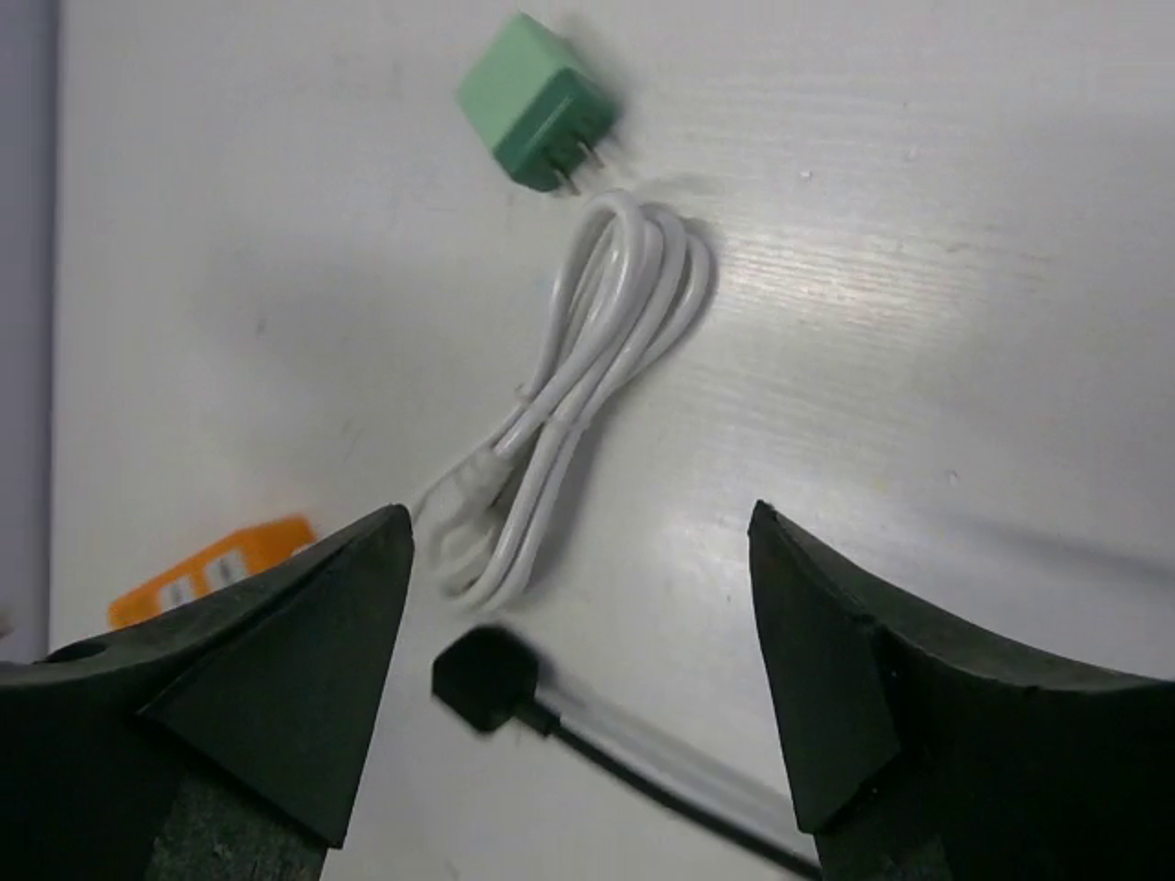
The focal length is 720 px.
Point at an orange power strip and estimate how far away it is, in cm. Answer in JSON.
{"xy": [254, 549], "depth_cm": 33.8}
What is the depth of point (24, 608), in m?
0.51
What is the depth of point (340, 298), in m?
0.33
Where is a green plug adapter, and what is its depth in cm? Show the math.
Location: (537, 109)
Edge pixels: (478, 63), (594, 153)
Size in pixels = sqrt((594 - 478)**2 + (153 - 63)**2) = 147 px
Actual size ~ 5.1 cm
Distance from the camera = focal length * actual size / size in pixels = 720 * 5.1 / 147 = 25.0 cm
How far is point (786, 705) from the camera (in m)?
0.12
